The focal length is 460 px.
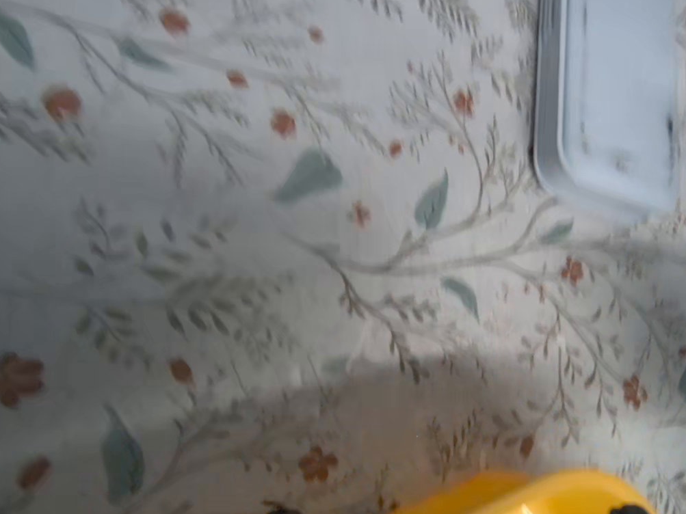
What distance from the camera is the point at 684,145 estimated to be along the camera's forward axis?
28.2cm

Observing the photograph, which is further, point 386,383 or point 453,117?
point 453,117

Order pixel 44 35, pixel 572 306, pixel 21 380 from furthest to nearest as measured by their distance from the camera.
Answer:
pixel 572 306 → pixel 44 35 → pixel 21 380

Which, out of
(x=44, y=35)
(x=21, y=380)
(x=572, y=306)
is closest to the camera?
(x=21, y=380)

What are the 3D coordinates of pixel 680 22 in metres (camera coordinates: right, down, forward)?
(0.255, -0.169, 0.306)

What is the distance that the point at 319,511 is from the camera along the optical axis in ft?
0.616

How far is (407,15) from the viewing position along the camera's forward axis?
0.245 meters

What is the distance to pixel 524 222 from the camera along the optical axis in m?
0.237

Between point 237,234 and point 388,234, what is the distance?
2.54 inches

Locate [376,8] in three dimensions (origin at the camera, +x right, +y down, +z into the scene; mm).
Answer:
(19, -119, 241)

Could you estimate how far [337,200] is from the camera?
0.216m

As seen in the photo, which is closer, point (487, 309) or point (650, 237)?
point (487, 309)

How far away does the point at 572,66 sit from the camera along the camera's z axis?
9.01 inches

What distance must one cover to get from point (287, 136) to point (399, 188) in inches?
2.14

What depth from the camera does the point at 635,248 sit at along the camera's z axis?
253 mm

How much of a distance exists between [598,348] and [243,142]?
0.206 m

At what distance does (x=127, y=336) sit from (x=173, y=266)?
2.8cm

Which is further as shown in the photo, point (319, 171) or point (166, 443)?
point (319, 171)

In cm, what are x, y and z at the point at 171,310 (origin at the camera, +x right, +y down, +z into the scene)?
(-6.1, 1.9, 19.2)

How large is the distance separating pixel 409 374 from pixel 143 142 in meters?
0.139

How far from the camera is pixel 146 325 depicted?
0.621 feet

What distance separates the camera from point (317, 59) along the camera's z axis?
0.227 meters

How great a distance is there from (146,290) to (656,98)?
0.277 meters
